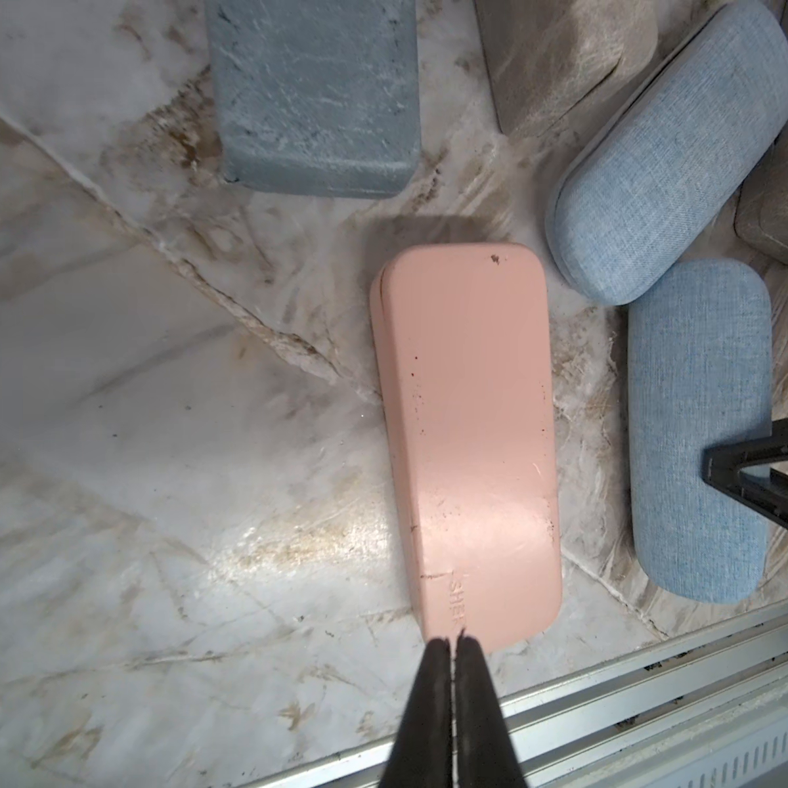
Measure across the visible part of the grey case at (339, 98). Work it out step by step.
Real size ≈ 6.2 cm
Edge pixels: (215, 98), (417, 98)
Apparent size = 417 - 215 = 202 px
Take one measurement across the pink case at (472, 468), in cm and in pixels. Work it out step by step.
Real size ≈ 15.8 cm
Edge pixels: (453, 245), (489, 652)
Apparent size = √((489 - 453)² + (652 - 245)²) = 409 px
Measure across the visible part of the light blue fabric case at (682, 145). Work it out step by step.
Real size ≈ 15.2 cm
Edge pixels: (565, 276), (783, 34)
Apparent size = √((783 - 565)² + (276 - 34)²) = 326 px
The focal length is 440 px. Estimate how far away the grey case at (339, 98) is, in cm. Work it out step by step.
Distance from the camera = focal length × real size / apparent size = 440 × 6.2 / 202 = 13.5 cm
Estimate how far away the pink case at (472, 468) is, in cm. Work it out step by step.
Distance from the camera = focal length × real size / apparent size = 440 × 15.8 / 409 = 17.0 cm
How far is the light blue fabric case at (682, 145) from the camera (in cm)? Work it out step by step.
Distance from the camera = focal length × real size / apparent size = 440 × 15.2 / 326 = 20.5 cm
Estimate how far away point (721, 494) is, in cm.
21.1
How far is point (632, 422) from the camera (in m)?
0.227
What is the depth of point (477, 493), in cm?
18.0
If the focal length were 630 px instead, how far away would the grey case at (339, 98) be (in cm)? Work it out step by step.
Distance from the camera = focal length × real size / apparent size = 630 × 6.2 / 202 = 19.3 cm
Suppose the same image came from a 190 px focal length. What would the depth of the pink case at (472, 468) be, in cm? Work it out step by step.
Distance from the camera = focal length × real size / apparent size = 190 × 15.8 / 409 = 7.3 cm
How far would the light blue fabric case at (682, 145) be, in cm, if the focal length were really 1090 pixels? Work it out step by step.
Distance from the camera = focal length × real size / apparent size = 1090 × 15.2 / 326 = 50.8 cm
